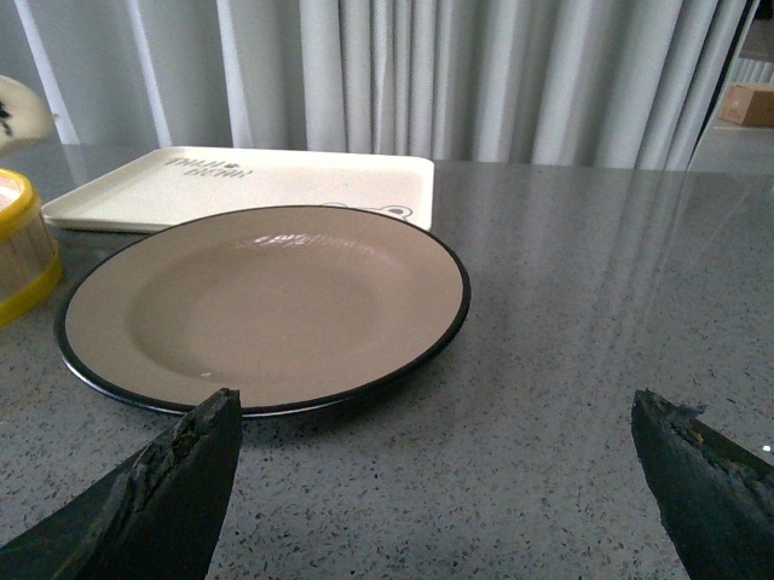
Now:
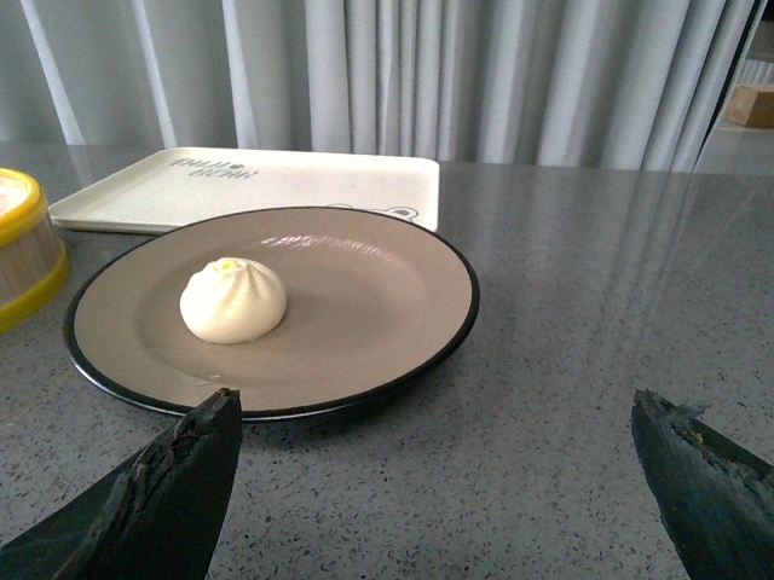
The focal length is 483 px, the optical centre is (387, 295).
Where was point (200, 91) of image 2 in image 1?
[195, 90]
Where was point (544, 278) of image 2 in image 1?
[537, 276]
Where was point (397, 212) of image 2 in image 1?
[391, 210]
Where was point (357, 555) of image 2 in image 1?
[346, 551]
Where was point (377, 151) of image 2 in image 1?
[372, 150]
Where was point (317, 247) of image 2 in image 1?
[310, 245]
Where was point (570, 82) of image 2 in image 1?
[564, 81]
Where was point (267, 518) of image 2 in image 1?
[258, 515]
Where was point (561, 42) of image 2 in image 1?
[555, 41]
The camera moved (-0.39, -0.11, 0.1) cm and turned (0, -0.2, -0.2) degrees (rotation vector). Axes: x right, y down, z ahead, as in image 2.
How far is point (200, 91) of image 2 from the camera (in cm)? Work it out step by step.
Same point in image 1: (195, 90)
Lens distortion: small
Corrected for the turn = (195, 90) rotated by (0, 0.2, 0.2) degrees = (198, 90)
Shift in x = 198 - 200 = -2 px, too small to triangulate
Depth ≈ 69.4 cm
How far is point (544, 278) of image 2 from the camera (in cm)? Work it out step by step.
Same point in image 1: (537, 276)
Lens distortion: small
Corrected for the turn = (537, 276) rotated by (0, 0.2, 0.2) degrees = (539, 277)
Shift in x = 539 - 544 = -5 px, too small to triangulate
Depth ≈ 39.2 cm
